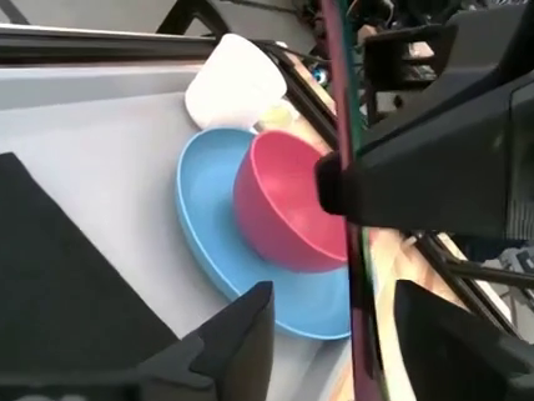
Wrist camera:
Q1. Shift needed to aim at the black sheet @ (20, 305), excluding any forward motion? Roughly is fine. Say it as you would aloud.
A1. left by seventeen centimetres, then down by six centimetres

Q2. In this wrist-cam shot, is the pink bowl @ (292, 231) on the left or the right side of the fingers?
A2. left

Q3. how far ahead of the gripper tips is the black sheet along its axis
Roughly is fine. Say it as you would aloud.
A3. ten centimetres

